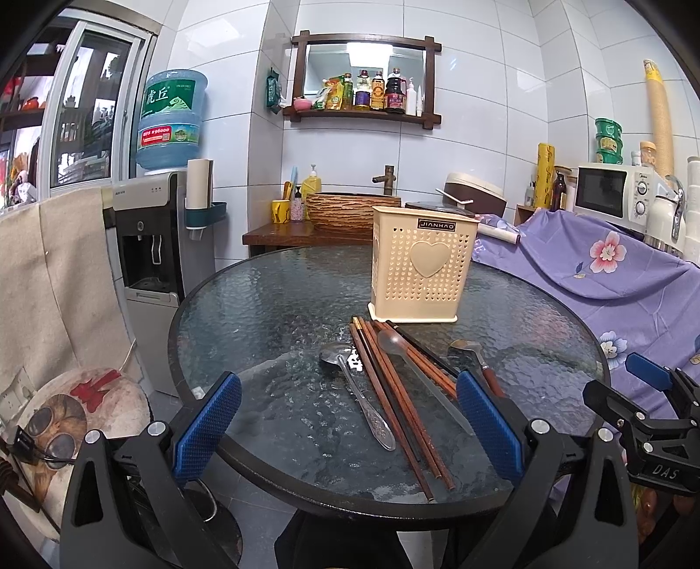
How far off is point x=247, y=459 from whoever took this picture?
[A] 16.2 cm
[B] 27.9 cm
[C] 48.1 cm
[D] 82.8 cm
[A] 16.2 cm
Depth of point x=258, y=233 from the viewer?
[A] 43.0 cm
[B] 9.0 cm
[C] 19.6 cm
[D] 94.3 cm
[D] 94.3 cm
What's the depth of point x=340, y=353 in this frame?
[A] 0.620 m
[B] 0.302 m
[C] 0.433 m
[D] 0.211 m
[B] 0.302 m
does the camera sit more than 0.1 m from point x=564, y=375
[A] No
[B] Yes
[B] Yes
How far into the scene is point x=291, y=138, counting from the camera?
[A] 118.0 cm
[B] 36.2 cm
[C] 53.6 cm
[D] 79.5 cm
[A] 118.0 cm
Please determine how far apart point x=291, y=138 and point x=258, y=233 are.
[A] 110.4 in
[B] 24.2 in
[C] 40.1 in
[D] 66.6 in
[B] 24.2 in
